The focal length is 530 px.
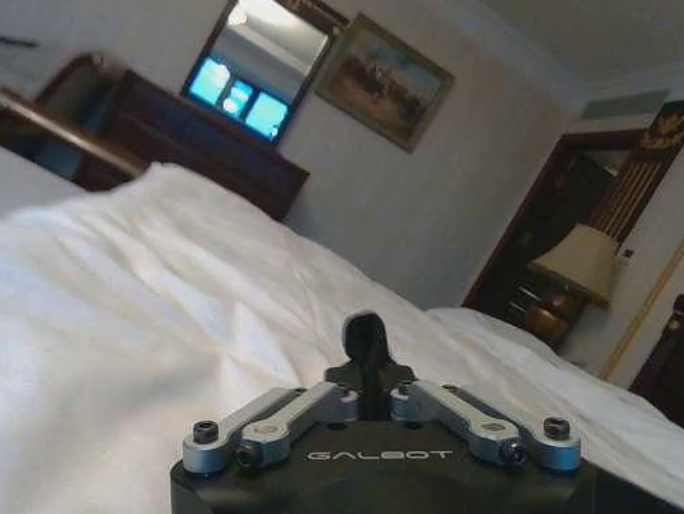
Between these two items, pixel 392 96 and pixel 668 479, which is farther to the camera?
pixel 392 96

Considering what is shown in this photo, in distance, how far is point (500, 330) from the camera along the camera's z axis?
1.69 meters

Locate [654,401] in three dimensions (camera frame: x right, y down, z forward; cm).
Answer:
(129.6, 59.9, 218.8)

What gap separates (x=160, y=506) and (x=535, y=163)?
4.11 metres

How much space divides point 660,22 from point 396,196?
1.83 metres

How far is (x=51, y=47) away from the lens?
10.307 feet

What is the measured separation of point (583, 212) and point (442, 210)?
94.2cm

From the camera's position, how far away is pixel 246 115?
3417 millimetres

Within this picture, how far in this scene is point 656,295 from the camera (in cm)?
247.9

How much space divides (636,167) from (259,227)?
271.1 cm

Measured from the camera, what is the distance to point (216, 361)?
0.35 meters

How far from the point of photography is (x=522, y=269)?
3.74m

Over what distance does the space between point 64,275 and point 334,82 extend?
3411 millimetres

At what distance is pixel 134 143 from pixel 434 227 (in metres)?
2.11

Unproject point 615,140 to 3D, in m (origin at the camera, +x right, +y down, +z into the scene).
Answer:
(1.736, -0.738, 3.343)

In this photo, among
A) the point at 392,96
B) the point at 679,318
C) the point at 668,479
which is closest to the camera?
the point at 668,479

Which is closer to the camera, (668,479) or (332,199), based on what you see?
(668,479)

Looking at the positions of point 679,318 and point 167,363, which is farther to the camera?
point 679,318

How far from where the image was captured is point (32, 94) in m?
2.56

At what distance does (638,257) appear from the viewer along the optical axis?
2.69 meters

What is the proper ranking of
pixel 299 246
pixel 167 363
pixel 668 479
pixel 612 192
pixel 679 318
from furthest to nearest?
pixel 612 192
pixel 679 318
pixel 299 246
pixel 668 479
pixel 167 363

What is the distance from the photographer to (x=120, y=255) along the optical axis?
420 millimetres

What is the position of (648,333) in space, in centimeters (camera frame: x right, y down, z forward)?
(140.8, 34.9, 241.9)
